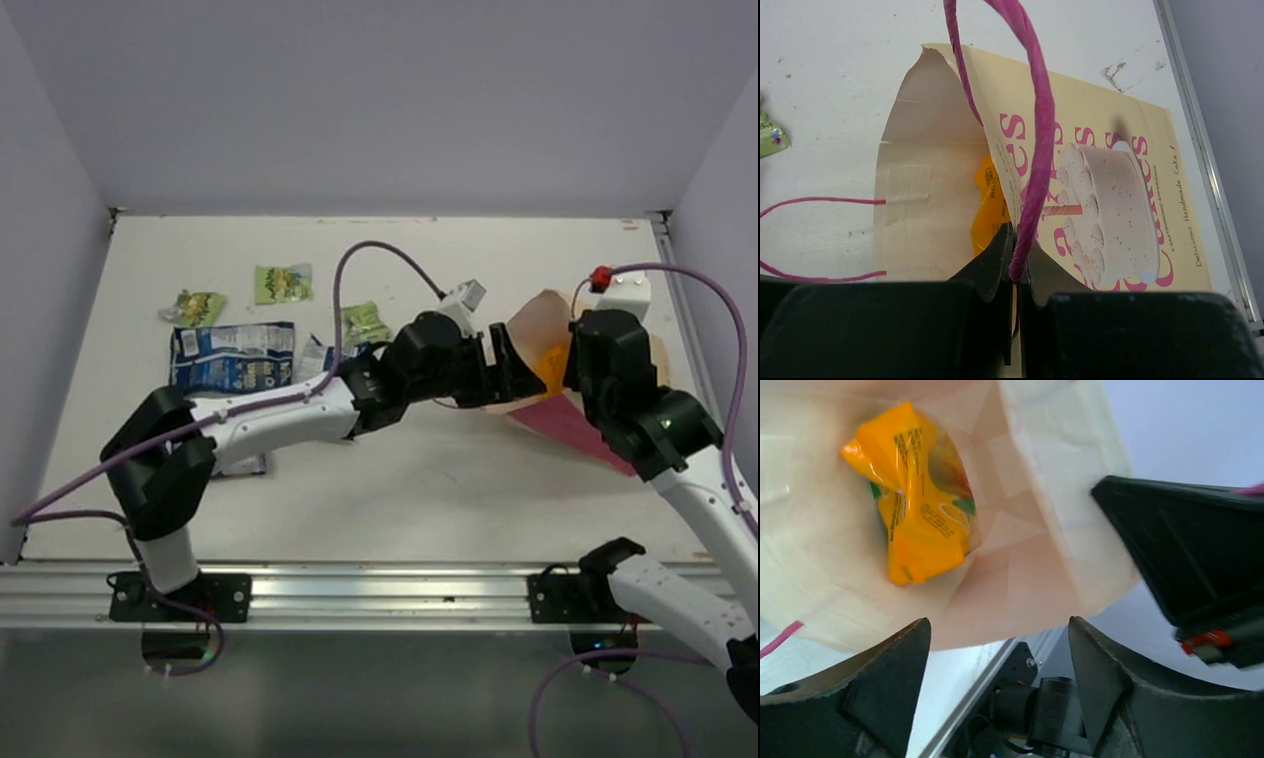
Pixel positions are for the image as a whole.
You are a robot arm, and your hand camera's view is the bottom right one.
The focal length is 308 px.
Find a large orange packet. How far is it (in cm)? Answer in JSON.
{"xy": [921, 507], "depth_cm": 23.5}
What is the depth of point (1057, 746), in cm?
32.8
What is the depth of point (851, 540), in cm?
25.3
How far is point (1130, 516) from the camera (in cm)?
15.7
